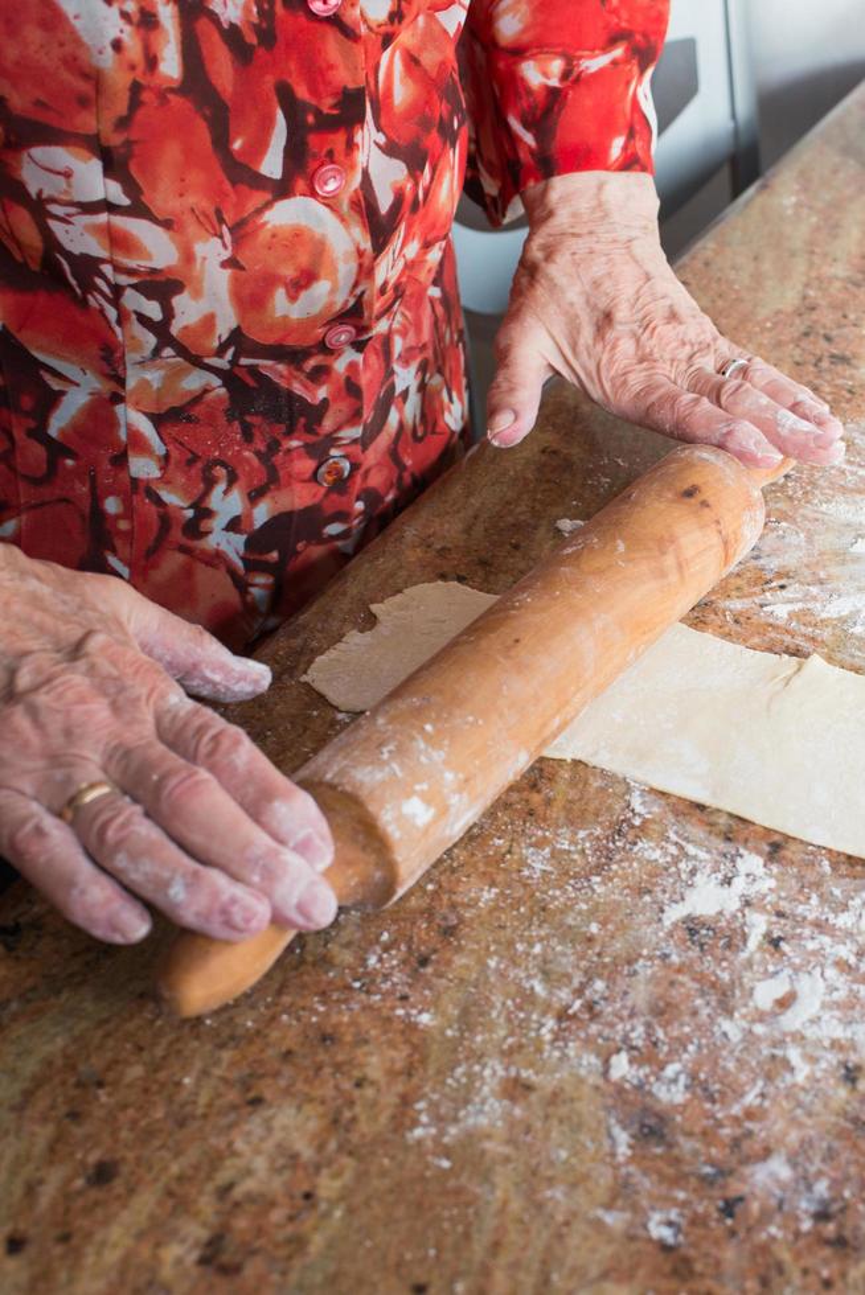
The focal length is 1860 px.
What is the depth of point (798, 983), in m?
0.73
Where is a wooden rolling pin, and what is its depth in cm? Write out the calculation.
Position in the image: (497, 695)
Edges: (175, 1007), (783, 468)
Span in the image = √((783 - 175)² + (1007 - 468)²) = 813 px
Actual span ≈ 34.0 cm
Distance = focal length × actual span / span in the image = 1860 × 34.0 / 813 = 77.8 cm
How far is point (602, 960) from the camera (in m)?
0.74
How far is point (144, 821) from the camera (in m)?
0.69
